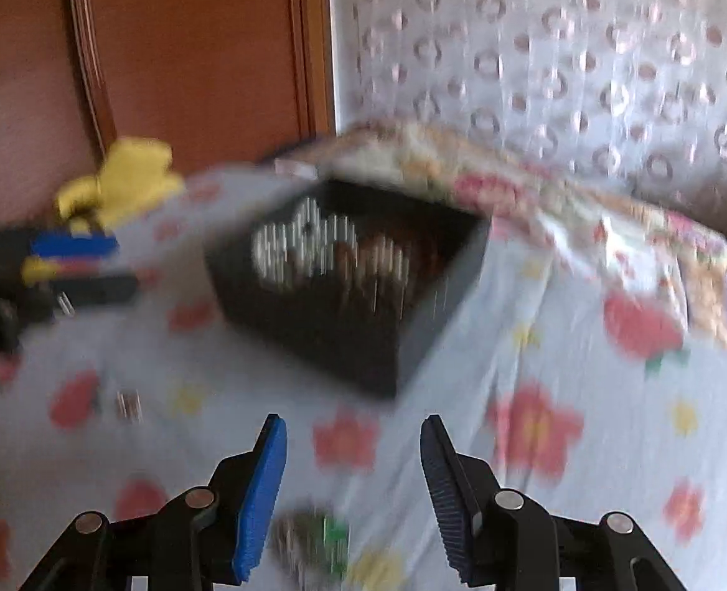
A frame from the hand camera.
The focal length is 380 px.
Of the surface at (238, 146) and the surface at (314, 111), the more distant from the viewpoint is the surface at (314, 111).
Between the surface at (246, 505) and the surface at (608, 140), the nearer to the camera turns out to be the surface at (246, 505).
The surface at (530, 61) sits 145.9 centimeters from the camera.
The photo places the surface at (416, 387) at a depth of 20.0 centimeters.
